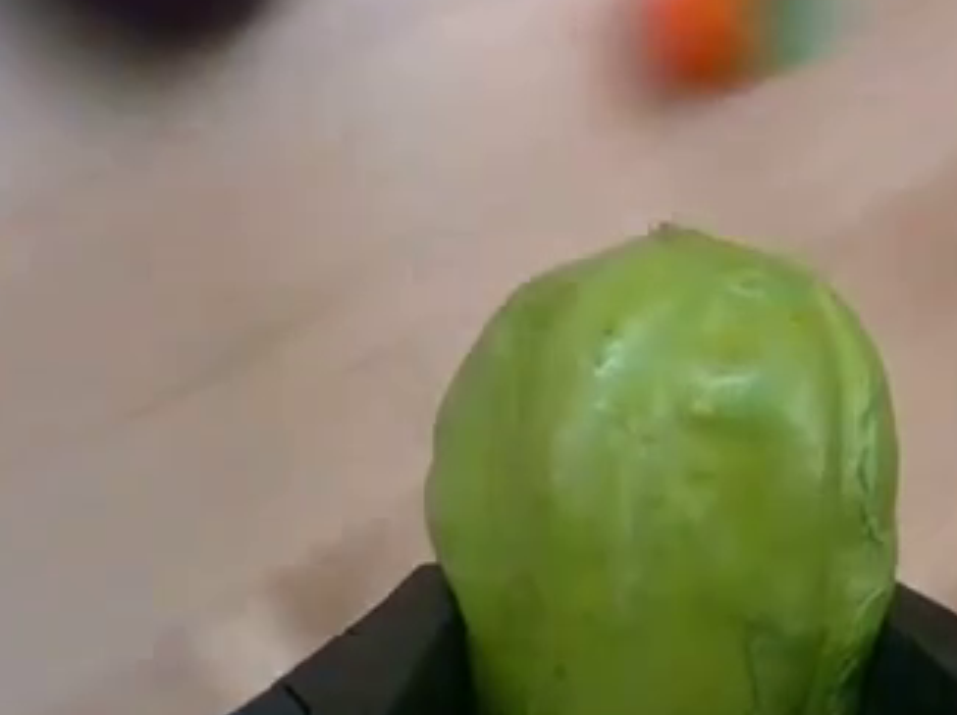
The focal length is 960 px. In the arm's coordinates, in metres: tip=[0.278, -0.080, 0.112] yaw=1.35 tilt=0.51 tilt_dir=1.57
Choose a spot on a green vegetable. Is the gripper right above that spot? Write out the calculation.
Green vegetable: at (664, 584)
Going straight down, the gripper lands at: (626, 612)
Error right in the picture ≈ -0.010 m (as if seen from straight overhead; perspective puts the point's pixel right of the landing spot)
Error up in the picture ≈ 0.013 m
Picture right, in the arm's axes = (cos(yaw), sin(yaw)) = (cos(1.35), sin(1.35)) = (0.219, 0.976)
Picture up, in the arm's axes = (-sin(yaw), cos(yaw)) = (-0.976, 0.219)
Move = error right * picture right + error up * picture up = -0.010 * (0.219, 0.976) + 0.013 * (-0.976, 0.219) = (-0.015, -0.007) m
New position = tip + move = (0.278, -0.080) + (-0.015, -0.007) = (0.263, -0.087) m
Distance to move = sqrt((-0.015)^2 + (-0.007)^2) = 0.017 m
Lined up (within 0.02 m)? 0.017 < 0.02, so yes
